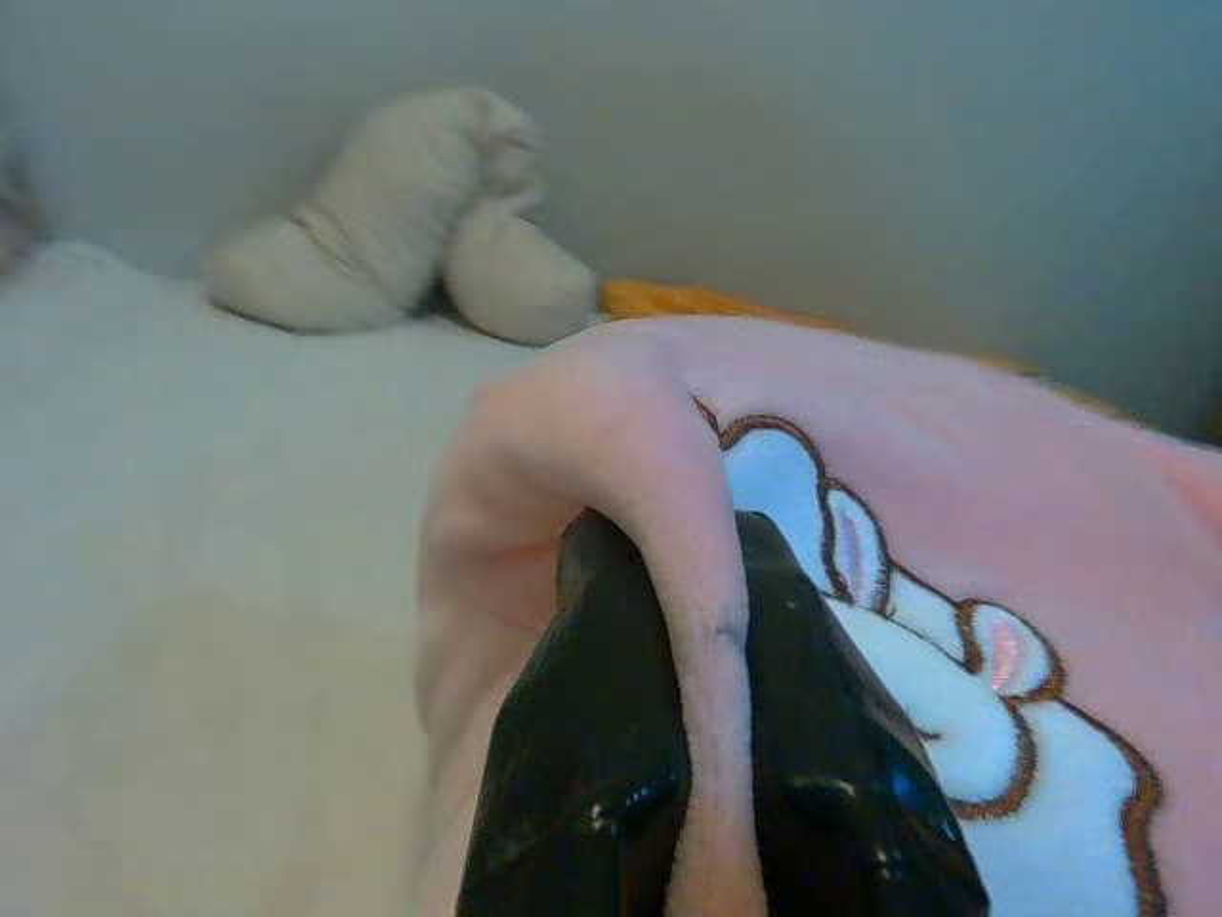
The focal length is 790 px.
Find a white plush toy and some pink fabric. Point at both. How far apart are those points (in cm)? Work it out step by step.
White plush toy: pixel (434, 180), depth ≈ 88.3 cm
Pink fabric: pixel (1066, 514), depth ≈ 13.9 cm
Gap across the image ≈ 43.4 cm
Depth gap = 88.3 − 13.9 = 74.4 cm
Distance = √(gap across the image² + depth gap²) = √(43.4² + 74.4²) = 86.1 cm
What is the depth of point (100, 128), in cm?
91.7
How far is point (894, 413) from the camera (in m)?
0.136
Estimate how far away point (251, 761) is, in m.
0.374
